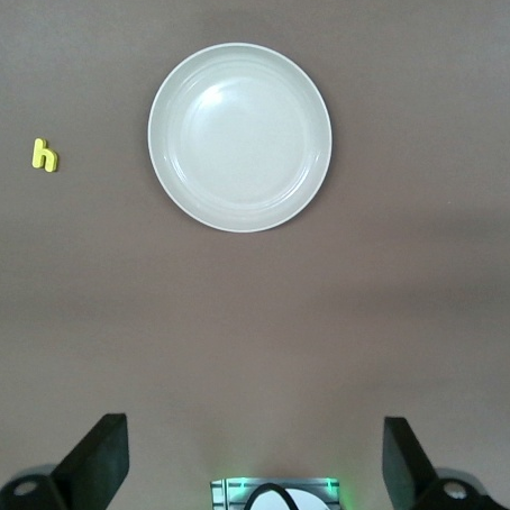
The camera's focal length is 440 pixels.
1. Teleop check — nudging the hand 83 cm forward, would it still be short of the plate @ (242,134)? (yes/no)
no
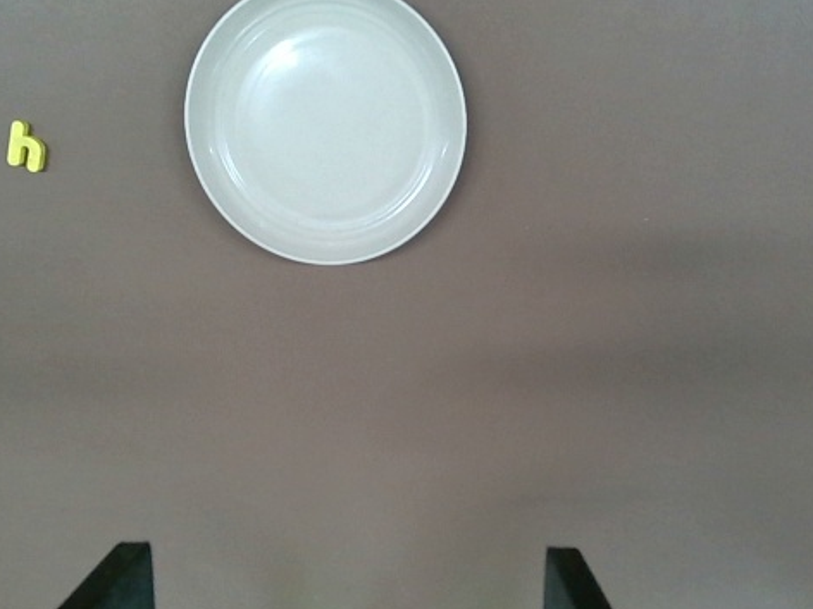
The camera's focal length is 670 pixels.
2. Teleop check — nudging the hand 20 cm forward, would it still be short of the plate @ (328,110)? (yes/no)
yes
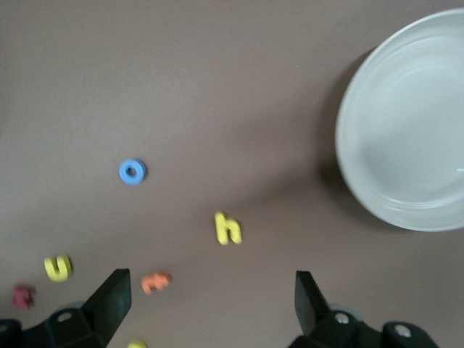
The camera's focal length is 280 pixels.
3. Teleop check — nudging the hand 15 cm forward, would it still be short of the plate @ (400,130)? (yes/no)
no
